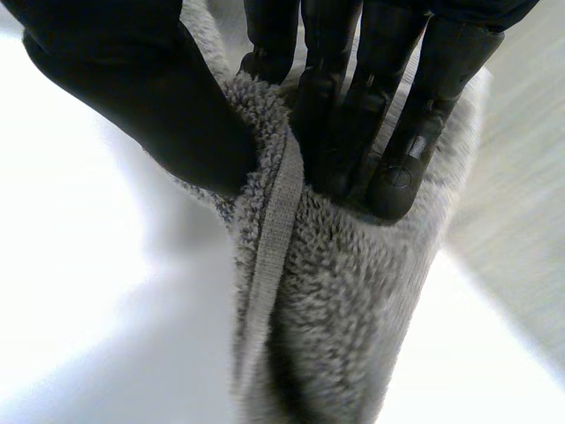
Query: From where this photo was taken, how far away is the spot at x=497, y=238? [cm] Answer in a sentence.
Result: The depth of the spot at x=497, y=238 is 57.6 cm.
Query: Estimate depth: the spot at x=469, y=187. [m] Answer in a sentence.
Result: In camera coordinates, the spot at x=469, y=187 has a depth of 0.592 m.
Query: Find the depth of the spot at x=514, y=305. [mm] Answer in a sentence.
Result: The spot at x=514, y=305 sits 571 mm from the camera.
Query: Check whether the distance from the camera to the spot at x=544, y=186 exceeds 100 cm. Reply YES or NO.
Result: NO.
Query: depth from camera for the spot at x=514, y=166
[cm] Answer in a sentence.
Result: The spot at x=514, y=166 sits 55.3 cm from the camera.
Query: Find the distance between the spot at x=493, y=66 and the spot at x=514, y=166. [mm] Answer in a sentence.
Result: The distance from the spot at x=493, y=66 to the spot at x=514, y=166 is 164 mm.
